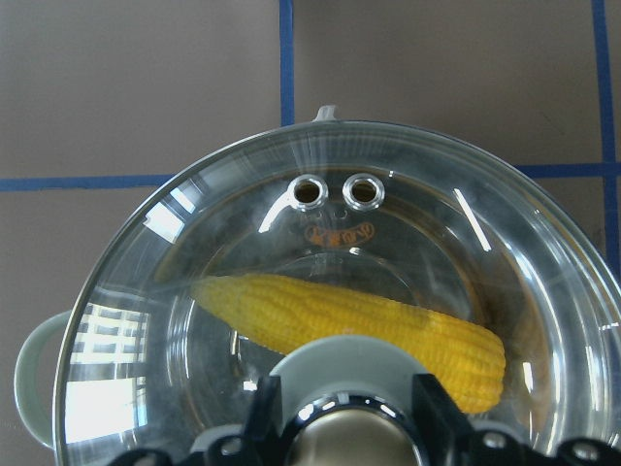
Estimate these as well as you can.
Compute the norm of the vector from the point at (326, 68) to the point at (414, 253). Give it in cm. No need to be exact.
It comes to 16 centimeters.
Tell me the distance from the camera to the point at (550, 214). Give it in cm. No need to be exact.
I'd say 21 centimeters.
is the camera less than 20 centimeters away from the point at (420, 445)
Yes
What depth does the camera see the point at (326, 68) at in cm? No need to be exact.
35 centimeters or so.
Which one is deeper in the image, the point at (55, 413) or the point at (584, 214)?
I think the point at (584, 214).
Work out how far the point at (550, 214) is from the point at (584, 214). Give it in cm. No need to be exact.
It's about 16 centimeters.
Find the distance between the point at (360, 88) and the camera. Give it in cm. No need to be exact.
About 34 centimeters.
